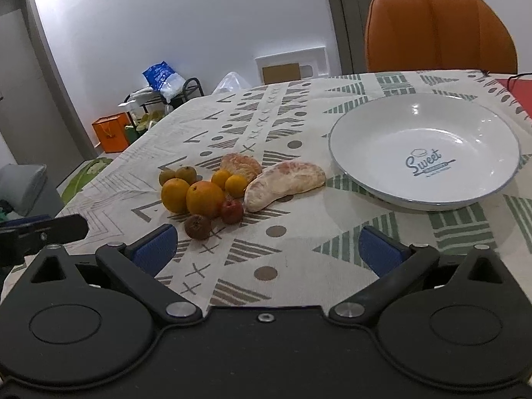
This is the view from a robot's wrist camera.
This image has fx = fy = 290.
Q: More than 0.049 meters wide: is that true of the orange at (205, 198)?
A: no
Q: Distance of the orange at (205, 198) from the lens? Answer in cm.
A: 28
